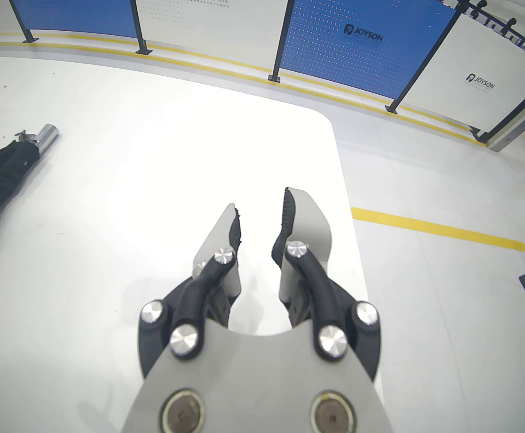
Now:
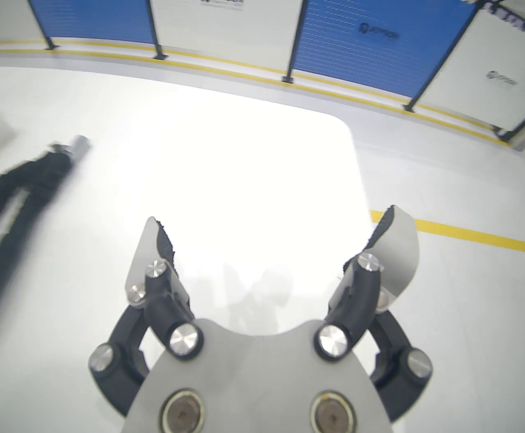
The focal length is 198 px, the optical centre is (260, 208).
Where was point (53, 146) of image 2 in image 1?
[18, 135]
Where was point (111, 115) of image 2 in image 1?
[84, 104]
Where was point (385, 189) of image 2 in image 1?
[369, 187]
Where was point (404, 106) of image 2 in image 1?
[387, 107]
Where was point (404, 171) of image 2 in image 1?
[387, 170]
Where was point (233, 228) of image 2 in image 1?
[210, 220]
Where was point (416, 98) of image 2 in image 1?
[398, 100]
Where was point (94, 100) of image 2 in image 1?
[67, 90]
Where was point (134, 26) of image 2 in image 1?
[117, 19]
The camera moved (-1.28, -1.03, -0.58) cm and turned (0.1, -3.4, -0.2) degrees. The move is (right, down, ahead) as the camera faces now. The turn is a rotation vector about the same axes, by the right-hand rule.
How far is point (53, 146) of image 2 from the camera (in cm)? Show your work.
Same point in image 1: (18, 135)
Lens distortion: too large to triangulate
Depth ≈ 25.8 cm
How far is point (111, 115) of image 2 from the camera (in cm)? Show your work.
Same point in image 1: (84, 104)
Lens distortion: too large to triangulate
Depth ≈ 33.4 cm
